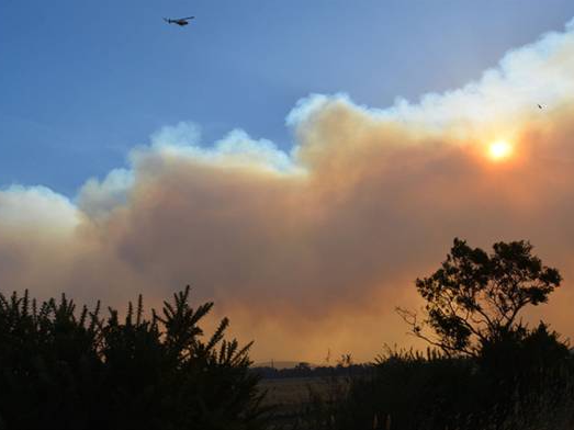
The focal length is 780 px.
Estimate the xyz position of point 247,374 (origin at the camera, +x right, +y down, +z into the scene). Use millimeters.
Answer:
(-378, 1531, 7497)

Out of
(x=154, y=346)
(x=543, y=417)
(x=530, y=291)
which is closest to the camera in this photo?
(x=154, y=346)

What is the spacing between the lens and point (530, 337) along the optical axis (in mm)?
16598

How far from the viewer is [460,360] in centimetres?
1474

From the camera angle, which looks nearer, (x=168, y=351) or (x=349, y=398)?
(x=168, y=351)

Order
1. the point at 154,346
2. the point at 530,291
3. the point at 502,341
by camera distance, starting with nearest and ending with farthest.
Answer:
the point at 154,346, the point at 502,341, the point at 530,291

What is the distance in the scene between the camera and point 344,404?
12331mm

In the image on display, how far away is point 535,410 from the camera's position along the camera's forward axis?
12.4 meters

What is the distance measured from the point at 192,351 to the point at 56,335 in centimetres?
120

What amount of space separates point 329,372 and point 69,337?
25.1ft

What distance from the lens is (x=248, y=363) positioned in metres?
7.16

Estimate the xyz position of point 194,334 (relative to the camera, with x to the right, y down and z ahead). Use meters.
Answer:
(-0.84, 1.08, 7.12)

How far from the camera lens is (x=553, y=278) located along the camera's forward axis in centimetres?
3911

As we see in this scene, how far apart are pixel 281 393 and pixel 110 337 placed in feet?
168

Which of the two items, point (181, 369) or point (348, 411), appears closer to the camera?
point (181, 369)

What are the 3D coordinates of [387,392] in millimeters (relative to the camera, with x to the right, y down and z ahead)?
(1621, 2845, 12459)

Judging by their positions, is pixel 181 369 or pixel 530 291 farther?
pixel 530 291

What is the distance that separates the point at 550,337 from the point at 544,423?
5660 mm

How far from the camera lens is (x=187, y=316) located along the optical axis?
7.13 m

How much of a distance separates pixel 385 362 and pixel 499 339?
3.56 meters

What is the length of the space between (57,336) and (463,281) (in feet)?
115

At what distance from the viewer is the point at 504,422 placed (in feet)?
39.6

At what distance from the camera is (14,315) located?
732 cm
